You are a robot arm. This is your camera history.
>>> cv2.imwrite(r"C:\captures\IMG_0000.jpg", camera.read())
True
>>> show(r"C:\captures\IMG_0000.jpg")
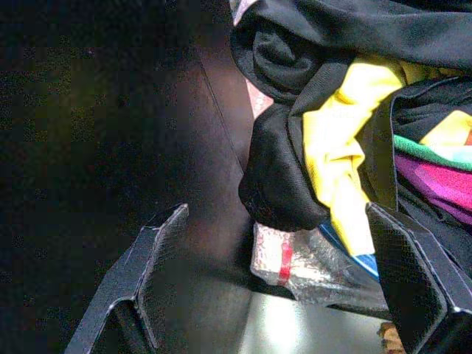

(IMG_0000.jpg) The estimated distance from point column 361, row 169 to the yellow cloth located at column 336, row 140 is 25mm.
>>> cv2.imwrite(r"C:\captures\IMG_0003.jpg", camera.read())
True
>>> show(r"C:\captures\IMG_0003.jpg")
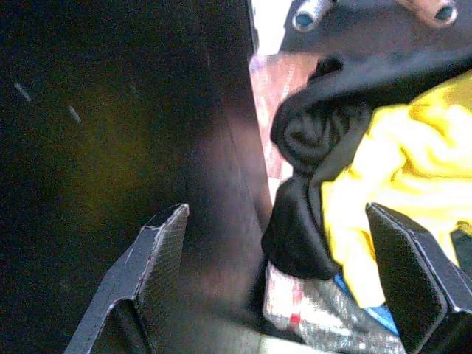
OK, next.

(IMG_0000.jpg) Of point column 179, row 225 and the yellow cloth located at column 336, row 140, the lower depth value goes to point column 179, row 225.
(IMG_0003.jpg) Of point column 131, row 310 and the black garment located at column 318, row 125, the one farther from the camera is the black garment located at column 318, row 125.
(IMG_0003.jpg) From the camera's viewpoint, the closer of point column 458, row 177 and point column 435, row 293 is point column 435, row 293.
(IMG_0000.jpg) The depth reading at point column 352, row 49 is 171mm.
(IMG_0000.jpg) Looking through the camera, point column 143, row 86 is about 192mm away.
